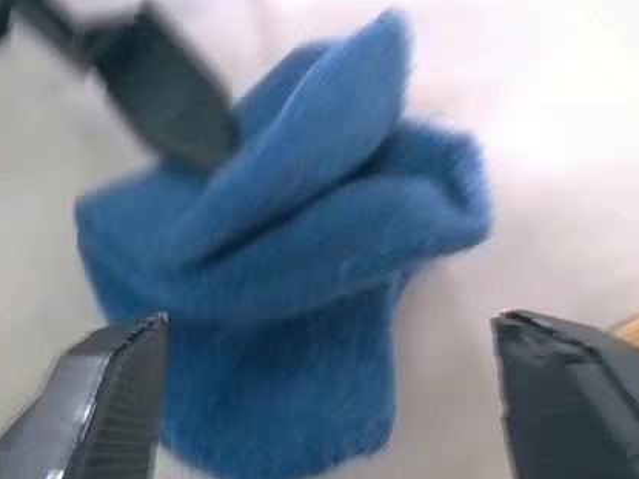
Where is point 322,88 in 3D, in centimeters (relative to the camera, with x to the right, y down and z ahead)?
(0.1, -3.5, 14.2)

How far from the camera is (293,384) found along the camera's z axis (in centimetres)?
14.7

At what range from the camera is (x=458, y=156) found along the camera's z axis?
16.5 cm

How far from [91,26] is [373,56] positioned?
0.091m

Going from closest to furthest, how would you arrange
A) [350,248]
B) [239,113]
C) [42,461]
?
[42,461], [350,248], [239,113]

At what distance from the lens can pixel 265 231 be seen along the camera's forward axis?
0.457 ft

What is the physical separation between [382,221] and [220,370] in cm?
5.3

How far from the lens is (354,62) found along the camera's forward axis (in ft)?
0.483

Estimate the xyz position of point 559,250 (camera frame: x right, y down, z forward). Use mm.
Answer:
(73, 3, 190)

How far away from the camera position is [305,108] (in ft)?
0.456

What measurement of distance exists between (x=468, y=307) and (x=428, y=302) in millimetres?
11

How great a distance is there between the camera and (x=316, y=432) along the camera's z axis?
0.468 feet

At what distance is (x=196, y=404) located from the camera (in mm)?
145

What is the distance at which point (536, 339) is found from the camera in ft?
0.295

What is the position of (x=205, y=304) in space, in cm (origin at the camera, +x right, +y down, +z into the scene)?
(-2.6, 1.5, 13.8)

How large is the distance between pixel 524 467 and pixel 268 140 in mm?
84

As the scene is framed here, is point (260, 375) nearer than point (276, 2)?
Yes

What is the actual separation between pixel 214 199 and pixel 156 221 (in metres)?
0.023

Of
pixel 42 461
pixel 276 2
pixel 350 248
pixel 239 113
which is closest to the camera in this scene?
pixel 42 461

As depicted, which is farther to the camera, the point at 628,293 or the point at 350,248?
the point at 628,293

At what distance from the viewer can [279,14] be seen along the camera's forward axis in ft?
0.772

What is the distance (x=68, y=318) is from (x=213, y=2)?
0.447 ft
